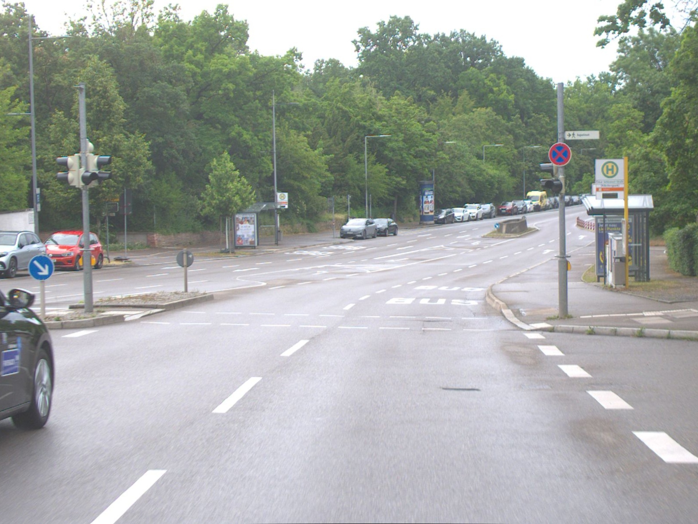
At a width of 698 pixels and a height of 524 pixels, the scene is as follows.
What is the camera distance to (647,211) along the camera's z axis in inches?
1830

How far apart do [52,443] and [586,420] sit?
4.30 metres

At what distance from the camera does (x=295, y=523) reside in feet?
26.3

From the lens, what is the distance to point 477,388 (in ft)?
49.4

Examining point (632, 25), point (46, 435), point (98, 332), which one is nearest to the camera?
point (46, 435)

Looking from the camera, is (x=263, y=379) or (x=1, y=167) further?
(x=1, y=167)

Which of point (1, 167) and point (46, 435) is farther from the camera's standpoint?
point (1, 167)

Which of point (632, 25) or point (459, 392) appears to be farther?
point (632, 25)

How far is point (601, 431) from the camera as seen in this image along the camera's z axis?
38.3 ft

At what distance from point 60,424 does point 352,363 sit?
628cm

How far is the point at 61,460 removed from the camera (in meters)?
10.2

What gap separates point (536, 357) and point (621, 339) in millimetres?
3482

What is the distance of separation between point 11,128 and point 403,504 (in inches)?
2397

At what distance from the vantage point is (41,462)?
401 inches

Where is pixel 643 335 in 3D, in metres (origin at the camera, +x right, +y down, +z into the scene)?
(4.33, 1.07, 21.93)

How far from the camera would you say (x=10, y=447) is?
10.3 metres

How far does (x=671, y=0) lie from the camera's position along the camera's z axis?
127 feet

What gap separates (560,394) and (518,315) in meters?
14.8

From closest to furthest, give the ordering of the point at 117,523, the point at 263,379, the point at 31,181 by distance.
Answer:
the point at 117,523, the point at 263,379, the point at 31,181

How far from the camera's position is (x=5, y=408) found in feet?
33.3

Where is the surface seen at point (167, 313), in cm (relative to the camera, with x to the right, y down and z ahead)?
(-344, 97, 2840)

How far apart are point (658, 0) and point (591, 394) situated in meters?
25.8

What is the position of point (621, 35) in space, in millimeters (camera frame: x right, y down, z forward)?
(7083, -5840, 38779)
